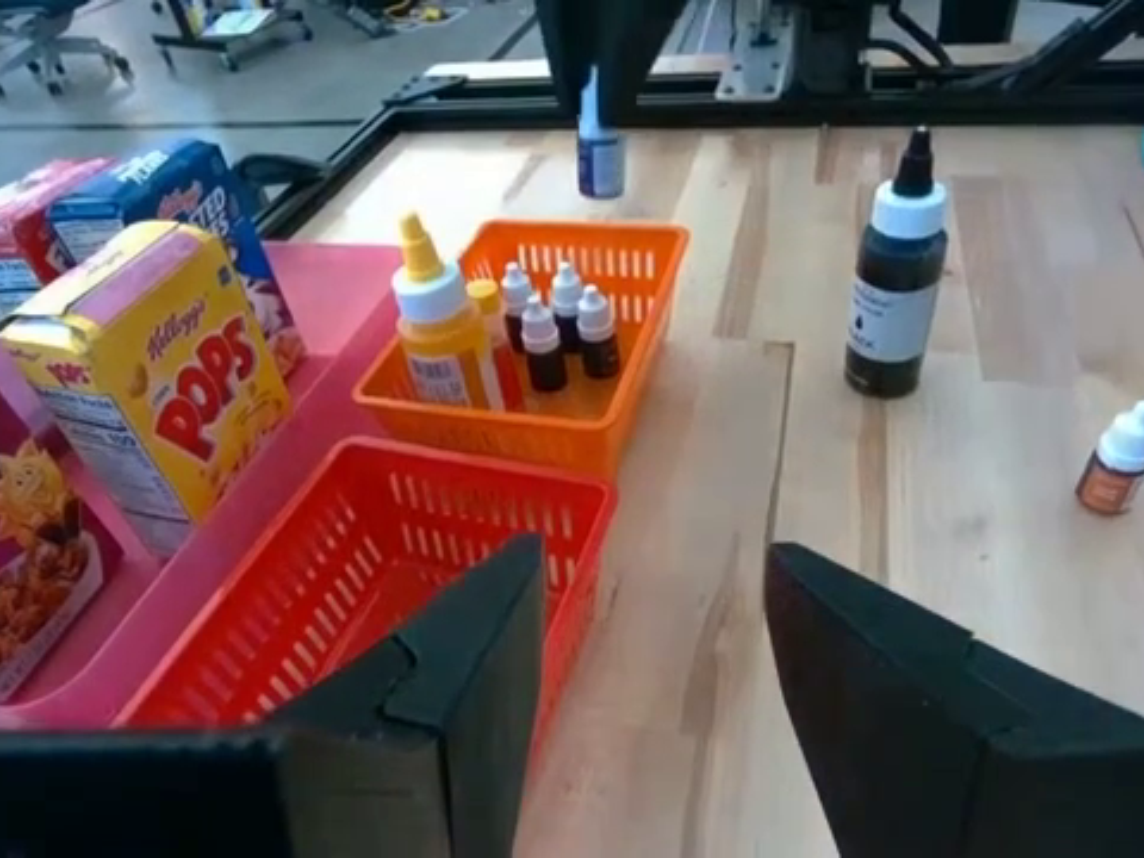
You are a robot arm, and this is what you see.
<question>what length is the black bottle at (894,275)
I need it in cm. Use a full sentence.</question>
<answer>The longest measurement of the black bottle at (894,275) is around 11.9 cm.</answer>
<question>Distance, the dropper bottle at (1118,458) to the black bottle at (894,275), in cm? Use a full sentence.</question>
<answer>Taking depth into account, the dropper bottle at (1118,458) and the black bottle at (894,275) are 10.9 cm apart.</answer>
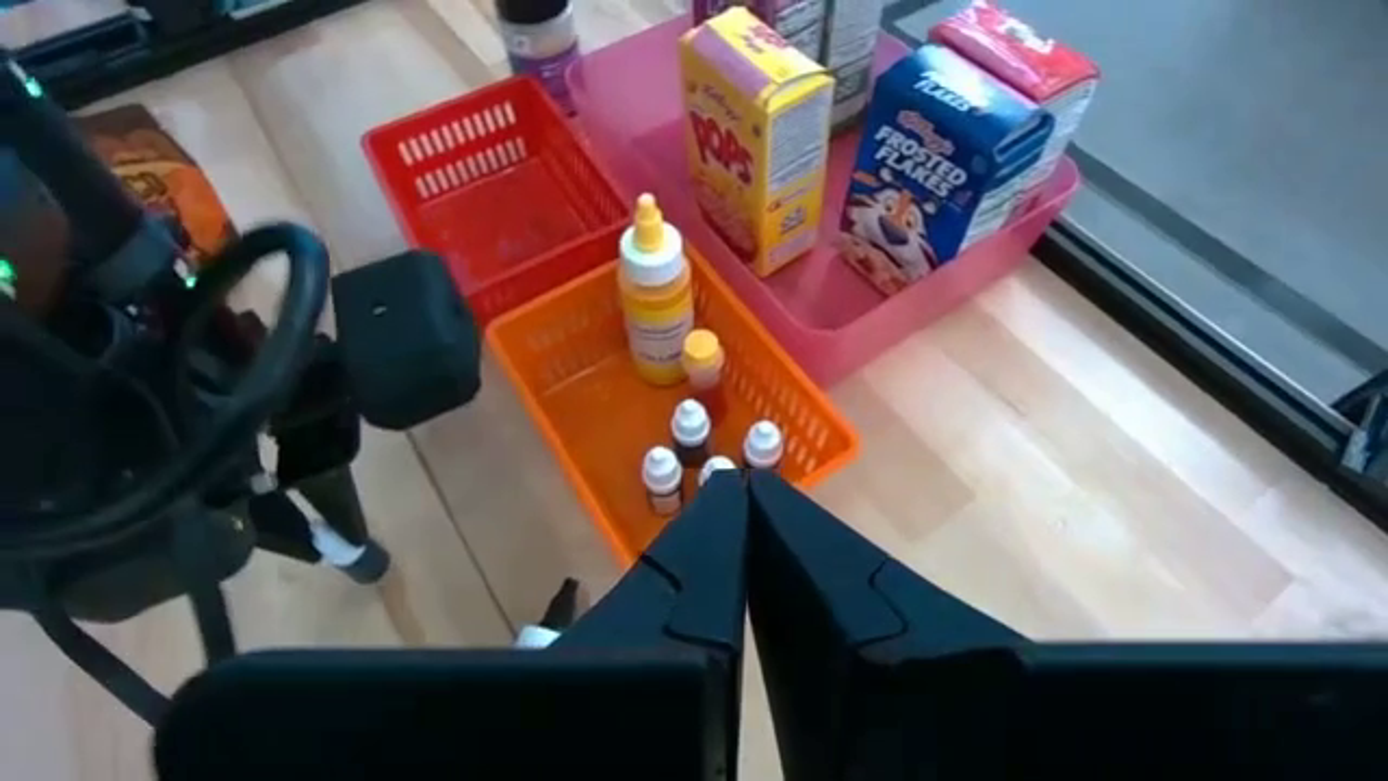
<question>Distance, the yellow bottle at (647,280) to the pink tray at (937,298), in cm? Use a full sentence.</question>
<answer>Taking depth into account, the yellow bottle at (647,280) and the pink tray at (937,298) are 15.7 cm apart.</answer>
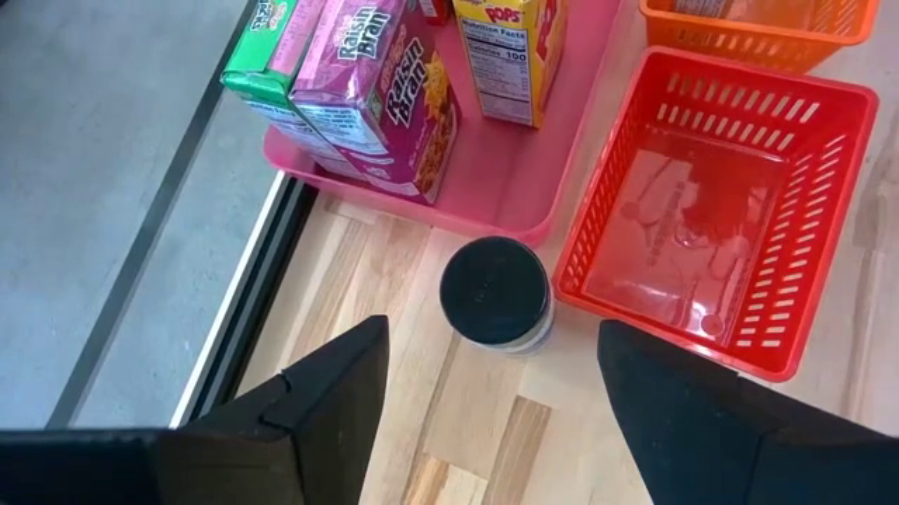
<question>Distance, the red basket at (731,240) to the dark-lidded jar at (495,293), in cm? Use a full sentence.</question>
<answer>Taking depth into account, the red basket at (731,240) and the dark-lidded jar at (495,293) are 17.3 cm apart.</answer>
